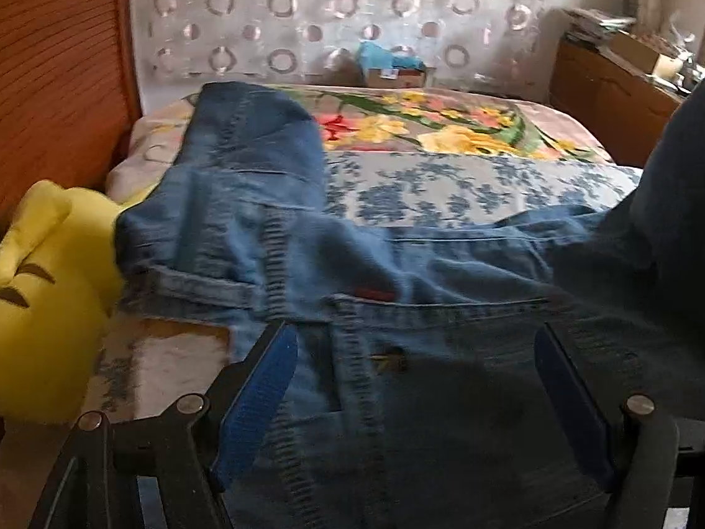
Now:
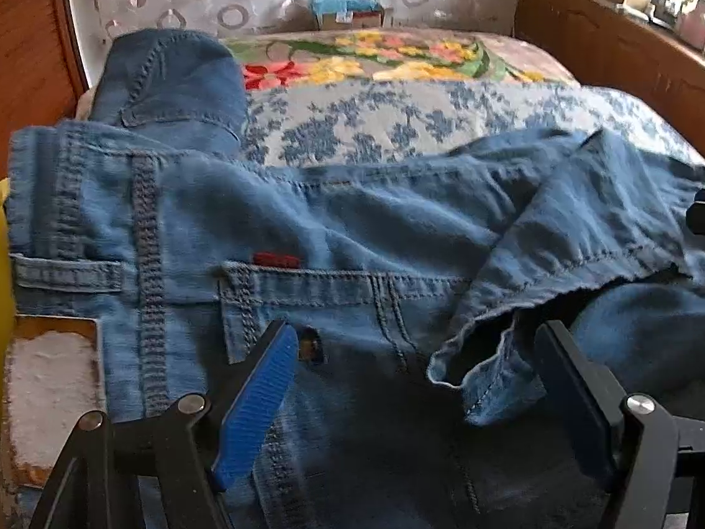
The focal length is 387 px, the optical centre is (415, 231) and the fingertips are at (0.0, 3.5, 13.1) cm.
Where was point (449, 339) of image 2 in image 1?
[501, 354]
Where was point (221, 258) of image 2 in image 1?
[332, 291]
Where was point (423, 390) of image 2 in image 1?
[482, 393]
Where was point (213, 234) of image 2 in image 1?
[325, 272]
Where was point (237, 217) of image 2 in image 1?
[343, 261]
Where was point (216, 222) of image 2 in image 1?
[327, 264]
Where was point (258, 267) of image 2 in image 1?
[360, 299]
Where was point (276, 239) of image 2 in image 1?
[372, 280]
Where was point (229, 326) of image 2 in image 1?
[336, 341]
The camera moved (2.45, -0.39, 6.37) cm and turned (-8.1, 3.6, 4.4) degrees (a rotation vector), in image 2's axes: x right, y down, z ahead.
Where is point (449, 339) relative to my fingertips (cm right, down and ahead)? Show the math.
Match in image 1: (501, 354)
Lens distortion: too large to triangulate
Depth by eye ≈ 15.2 cm
Right of the camera ≈ 1.4 cm
Down from the camera ≈ 4.4 cm
From the fingertips = (right, down, depth) - fingertips = (1.4, 4.4, 15.2) - (0.0, 3.5, 13.1) = (1.4, 0.9, 2.1) cm
Would the fingertips close on that exact spot? no
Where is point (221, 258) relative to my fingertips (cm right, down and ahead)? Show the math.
Match in image 1: (332, 291)
Lens distortion: too large to triangulate
Depth by eye ≈ 15.0 cm
Right of the camera ≈ -8.3 cm
Down from the camera ≈ 1.2 cm
From the fingertips = (right, down, depth) - fingertips = (-8.3, 1.2, 15.0) - (0.0, 3.5, 13.1) = (-8.3, -2.3, 1.9) cm
Would the fingertips close on that exact spot? no
